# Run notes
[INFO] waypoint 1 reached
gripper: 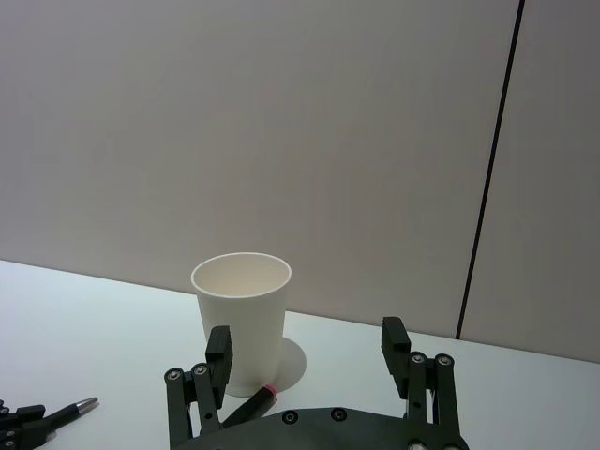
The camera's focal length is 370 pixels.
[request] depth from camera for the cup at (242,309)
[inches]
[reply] 12 inches
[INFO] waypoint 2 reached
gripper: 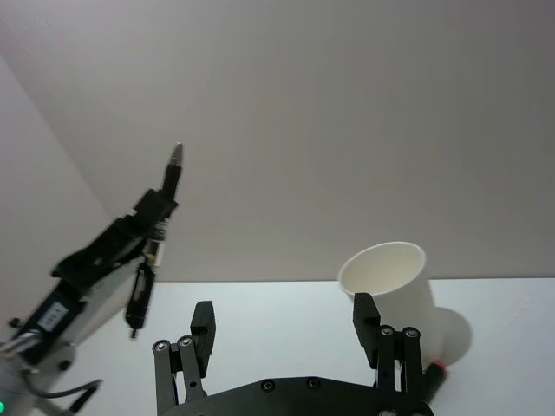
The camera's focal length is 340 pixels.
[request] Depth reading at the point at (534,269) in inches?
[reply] 15 inches
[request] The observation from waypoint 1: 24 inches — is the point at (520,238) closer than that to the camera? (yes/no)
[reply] yes
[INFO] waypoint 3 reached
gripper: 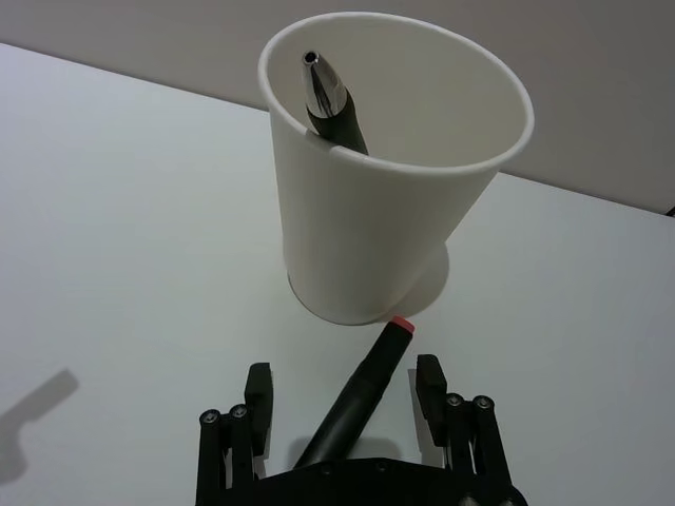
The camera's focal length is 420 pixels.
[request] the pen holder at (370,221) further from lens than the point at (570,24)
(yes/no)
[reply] no
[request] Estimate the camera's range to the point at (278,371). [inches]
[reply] 8 inches
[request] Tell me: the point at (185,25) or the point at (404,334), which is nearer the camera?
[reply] the point at (404,334)
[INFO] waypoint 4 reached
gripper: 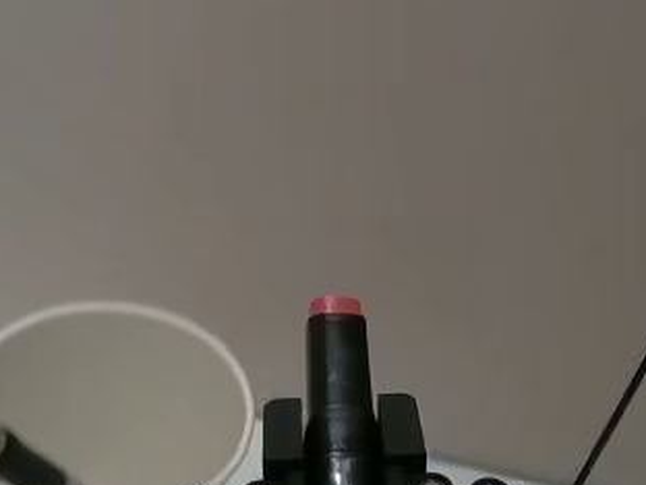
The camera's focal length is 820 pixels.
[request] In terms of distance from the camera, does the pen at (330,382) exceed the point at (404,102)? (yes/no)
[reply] no
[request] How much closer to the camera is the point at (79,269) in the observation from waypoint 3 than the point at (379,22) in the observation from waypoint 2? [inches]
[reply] 5 inches
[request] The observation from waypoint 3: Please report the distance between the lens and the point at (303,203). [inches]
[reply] 6 inches
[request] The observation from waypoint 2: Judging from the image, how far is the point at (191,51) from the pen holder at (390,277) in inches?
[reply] 16 inches
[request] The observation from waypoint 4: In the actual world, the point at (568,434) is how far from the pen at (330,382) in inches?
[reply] 11 inches
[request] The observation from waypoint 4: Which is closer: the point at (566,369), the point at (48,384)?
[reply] the point at (48,384)
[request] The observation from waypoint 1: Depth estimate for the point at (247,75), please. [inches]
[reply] 15 inches
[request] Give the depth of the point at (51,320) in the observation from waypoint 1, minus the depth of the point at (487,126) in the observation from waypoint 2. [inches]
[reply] 5 inches
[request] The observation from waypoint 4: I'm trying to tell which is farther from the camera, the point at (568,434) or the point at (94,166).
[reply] the point at (568,434)
